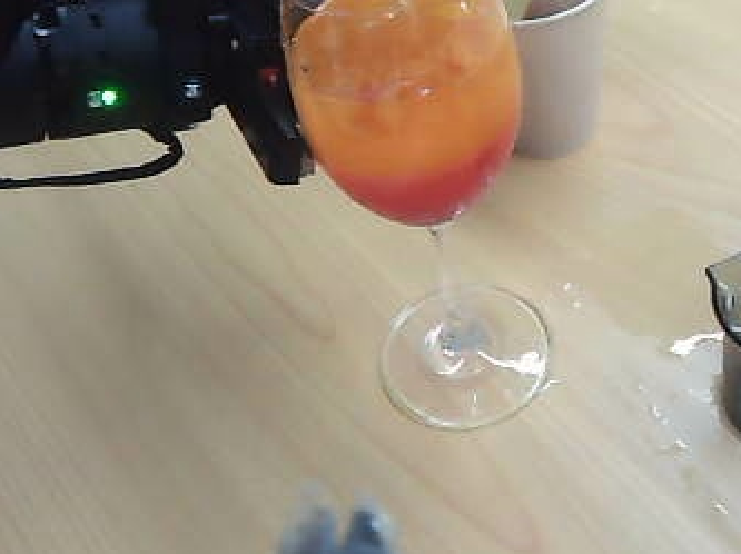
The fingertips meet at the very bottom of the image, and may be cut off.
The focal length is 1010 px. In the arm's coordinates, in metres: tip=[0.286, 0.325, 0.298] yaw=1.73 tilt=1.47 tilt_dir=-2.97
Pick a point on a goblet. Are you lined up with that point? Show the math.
Goblet: pixel (408, 83)
Going straight down, the gripper lands: below the picture
Gap right in the picture ≈ -0.013 m
Gap up in the picture ≈ 0.188 m
Picture right, in the arm's axes = (cos(yaw), sin(yaw)) = (cos(1.73), sin(1.73)) = (-0.159, 0.987)
Picture up, in the arm's axes = (-sin(yaw), cos(yaw)) = (-0.987, -0.159)
Move = gap right × picture right + gap up × picture up = -0.013 × (-0.159, 0.987) + 0.188 × (-0.987, -0.159) = (-0.183, -0.043) m
Goal = tip + move = (0.286, 0.325) + (-0.183, -0.043) = (0.103, 0.282) m
Length of the move = √((-0.183)² + (-0.043)²) = 0.188 m
Lined up (within 0.02 m)? 0.188 ≥ 0.02, so no
